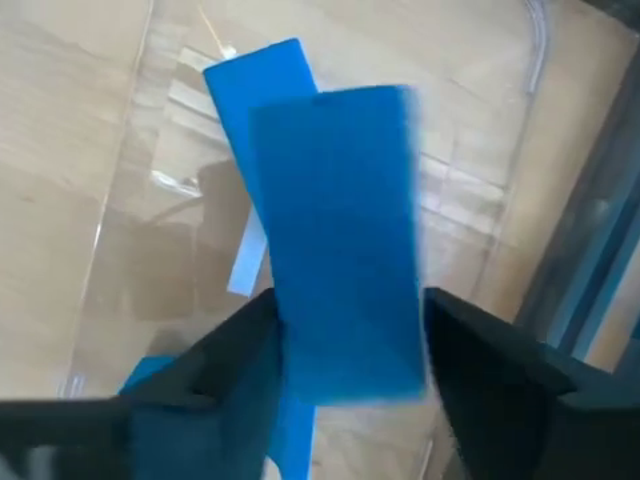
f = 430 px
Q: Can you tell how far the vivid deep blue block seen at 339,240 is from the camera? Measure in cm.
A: 8.8 cm
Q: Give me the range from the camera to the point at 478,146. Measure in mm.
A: 180 mm
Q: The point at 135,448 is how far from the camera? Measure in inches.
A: 1.4 in
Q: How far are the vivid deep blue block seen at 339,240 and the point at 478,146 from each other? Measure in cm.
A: 11.7 cm
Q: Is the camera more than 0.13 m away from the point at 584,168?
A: yes
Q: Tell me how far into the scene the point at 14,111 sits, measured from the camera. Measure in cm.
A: 15.2 cm
